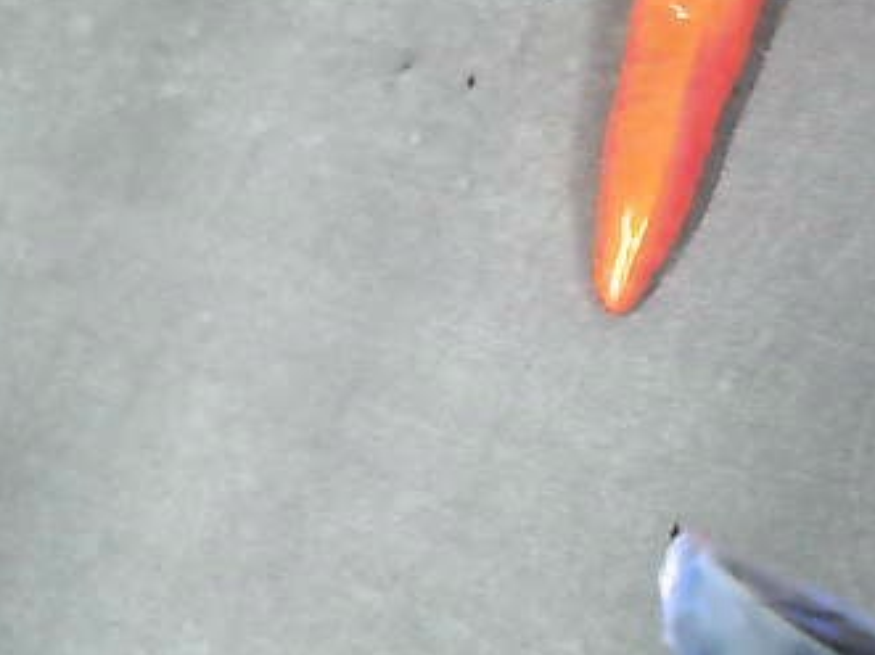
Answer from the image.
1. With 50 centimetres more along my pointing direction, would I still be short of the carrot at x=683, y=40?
no
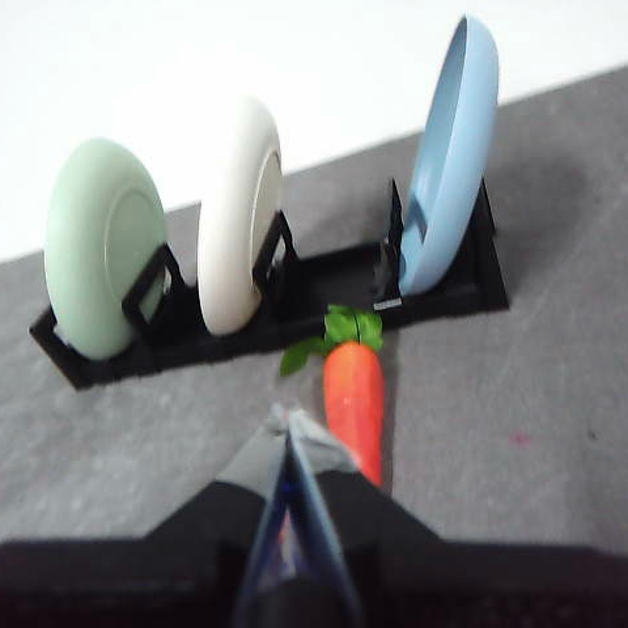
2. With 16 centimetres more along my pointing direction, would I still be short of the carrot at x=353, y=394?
yes
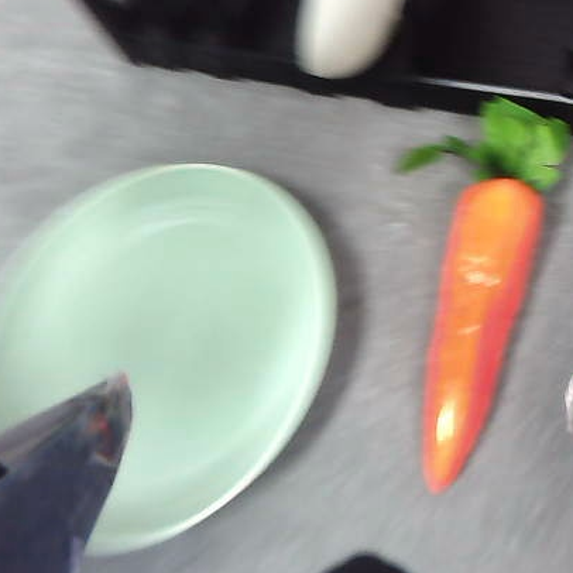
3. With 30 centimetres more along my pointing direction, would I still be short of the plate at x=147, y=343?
no
